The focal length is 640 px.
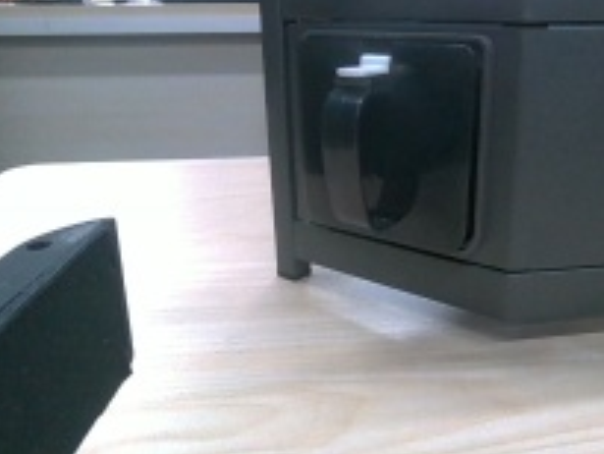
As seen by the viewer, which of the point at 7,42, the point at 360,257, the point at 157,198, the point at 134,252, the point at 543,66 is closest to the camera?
the point at 543,66

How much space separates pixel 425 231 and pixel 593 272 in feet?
0.199

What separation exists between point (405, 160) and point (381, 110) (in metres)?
0.021

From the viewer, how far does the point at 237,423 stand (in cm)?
19.3

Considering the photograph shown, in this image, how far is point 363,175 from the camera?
0.674 ft

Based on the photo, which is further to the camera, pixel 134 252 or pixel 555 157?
pixel 134 252

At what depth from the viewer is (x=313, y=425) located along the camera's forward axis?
0.190 metres

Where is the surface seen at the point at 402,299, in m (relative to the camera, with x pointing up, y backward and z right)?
(-0.031, -0.276, 0.044)

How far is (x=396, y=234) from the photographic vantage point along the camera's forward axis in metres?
0.237

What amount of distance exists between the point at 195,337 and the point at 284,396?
0.177ft

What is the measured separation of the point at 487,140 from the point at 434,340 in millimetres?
79

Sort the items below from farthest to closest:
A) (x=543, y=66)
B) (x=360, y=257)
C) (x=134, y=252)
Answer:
(x=134, y=252) > (x=360, y=257) > (x=543, y=66)

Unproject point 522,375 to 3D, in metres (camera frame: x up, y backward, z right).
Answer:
(-0.050, -0.211, 0.075)

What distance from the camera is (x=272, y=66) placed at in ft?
0.829

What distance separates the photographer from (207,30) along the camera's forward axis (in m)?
1.526

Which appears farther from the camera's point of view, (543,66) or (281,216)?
(281,216)

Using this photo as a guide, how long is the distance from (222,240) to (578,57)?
216 millimetres

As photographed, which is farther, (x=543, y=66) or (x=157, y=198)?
(x=157, y=198)

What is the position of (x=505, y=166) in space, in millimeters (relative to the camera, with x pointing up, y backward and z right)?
(20, -201, 66)

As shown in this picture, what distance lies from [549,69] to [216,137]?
146.8 centimetres

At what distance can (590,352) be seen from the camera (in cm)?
22.5

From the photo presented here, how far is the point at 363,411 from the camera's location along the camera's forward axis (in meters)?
0.196

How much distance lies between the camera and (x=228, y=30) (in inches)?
60.17
